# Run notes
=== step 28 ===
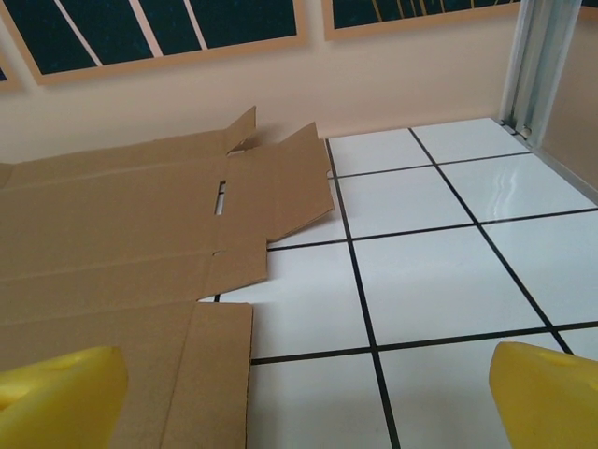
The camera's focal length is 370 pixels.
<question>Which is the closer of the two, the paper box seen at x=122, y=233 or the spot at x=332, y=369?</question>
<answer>the spot at x=332, y=369</answer>
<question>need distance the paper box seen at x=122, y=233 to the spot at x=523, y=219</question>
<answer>341 millimetres</answer>
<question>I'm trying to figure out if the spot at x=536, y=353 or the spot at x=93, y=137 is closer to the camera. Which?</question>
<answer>the spot at x=536, y=353</answer>
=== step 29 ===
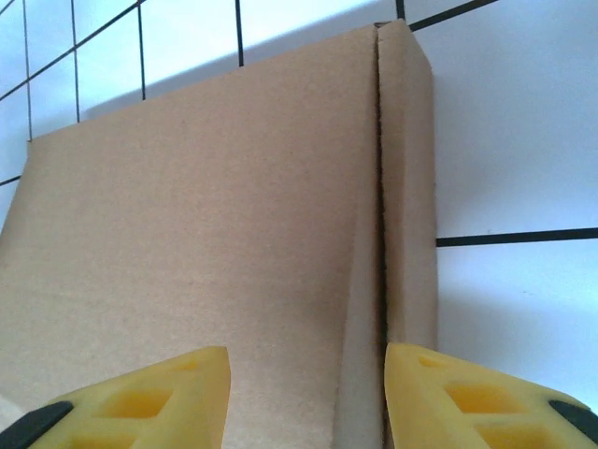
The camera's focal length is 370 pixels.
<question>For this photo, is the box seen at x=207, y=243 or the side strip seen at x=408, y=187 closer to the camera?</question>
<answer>the side strip</answer>
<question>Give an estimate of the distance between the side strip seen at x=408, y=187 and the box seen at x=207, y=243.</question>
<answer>82 millimetres</answer>
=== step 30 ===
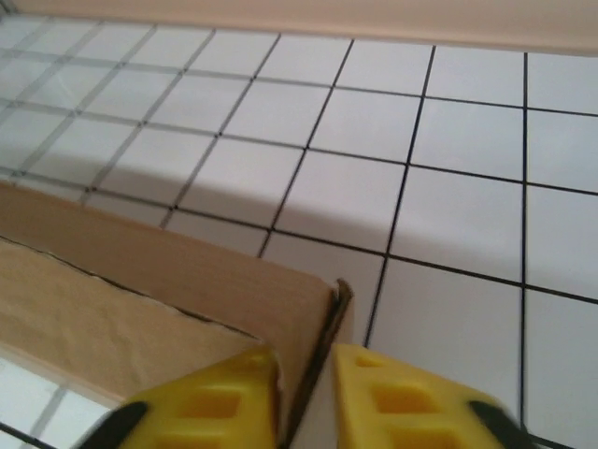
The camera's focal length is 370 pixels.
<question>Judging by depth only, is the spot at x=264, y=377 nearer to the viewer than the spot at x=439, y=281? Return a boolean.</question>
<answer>true</answer>
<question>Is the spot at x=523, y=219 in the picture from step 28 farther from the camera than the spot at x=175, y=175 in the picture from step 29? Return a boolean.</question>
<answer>true</answer>
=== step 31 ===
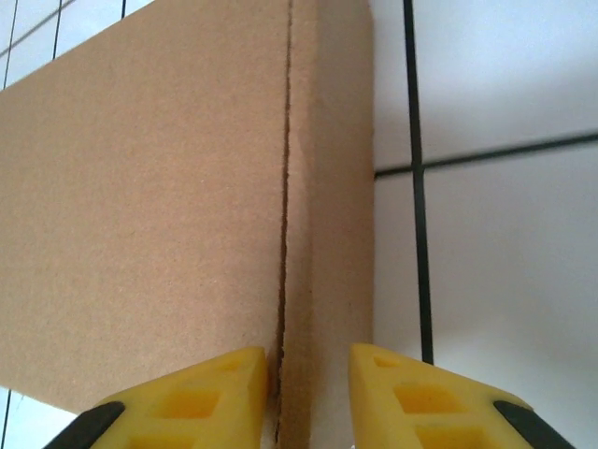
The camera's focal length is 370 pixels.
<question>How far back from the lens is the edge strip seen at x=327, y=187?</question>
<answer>107 millimetres</answer>
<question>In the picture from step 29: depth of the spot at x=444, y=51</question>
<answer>162 millimetres</answer>
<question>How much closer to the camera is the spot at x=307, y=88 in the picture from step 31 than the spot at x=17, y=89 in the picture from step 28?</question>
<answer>337 millimetres</answer>
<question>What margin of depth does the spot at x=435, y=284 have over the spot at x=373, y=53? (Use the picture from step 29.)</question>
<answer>35 millimetres</answer>
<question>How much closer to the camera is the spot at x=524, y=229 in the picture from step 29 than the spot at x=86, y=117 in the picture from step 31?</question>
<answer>27 millimetres</answer>
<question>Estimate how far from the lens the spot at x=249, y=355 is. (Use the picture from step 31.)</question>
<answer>82 millimetres</answer>
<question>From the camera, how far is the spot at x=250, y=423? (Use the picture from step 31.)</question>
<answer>72 millimetres</answer>
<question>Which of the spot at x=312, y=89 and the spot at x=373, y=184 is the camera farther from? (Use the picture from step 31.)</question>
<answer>the spot at x=373, y=184</answer>
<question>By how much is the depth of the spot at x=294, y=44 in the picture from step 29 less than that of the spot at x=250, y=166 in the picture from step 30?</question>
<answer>158 millimetres</answer>
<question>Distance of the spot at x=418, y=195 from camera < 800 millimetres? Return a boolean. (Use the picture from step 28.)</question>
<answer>true</answer>
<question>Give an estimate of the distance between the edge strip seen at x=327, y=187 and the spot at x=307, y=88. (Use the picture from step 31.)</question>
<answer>29 millimetres</answer>
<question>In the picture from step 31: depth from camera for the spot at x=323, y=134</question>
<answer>108 millimetres</answer>
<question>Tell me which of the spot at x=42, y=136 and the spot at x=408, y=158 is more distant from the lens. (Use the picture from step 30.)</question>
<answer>the spot at x=42, y=136</answer>
